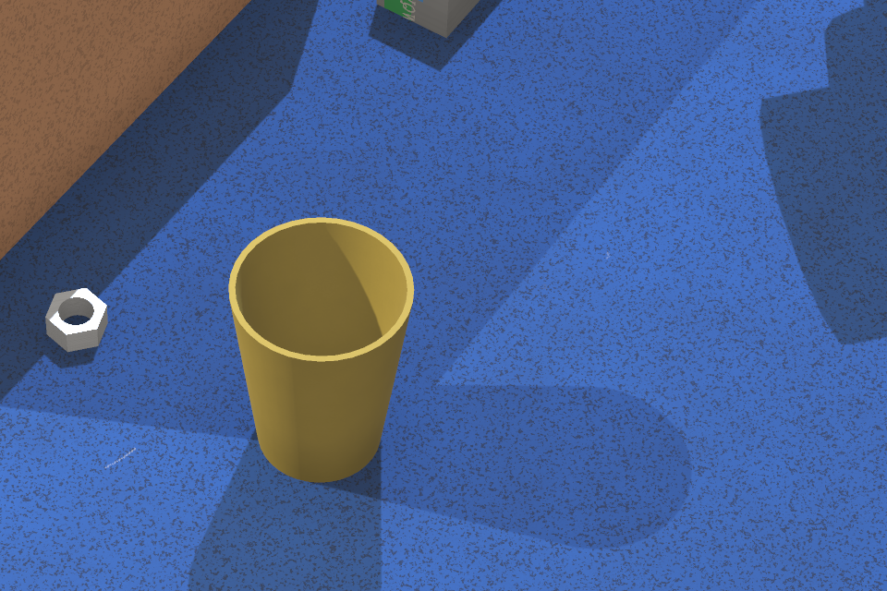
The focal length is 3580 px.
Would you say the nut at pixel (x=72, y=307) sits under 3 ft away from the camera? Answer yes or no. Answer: No.
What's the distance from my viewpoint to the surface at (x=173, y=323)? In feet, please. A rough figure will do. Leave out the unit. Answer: 6
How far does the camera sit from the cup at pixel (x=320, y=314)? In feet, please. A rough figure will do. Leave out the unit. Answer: 5
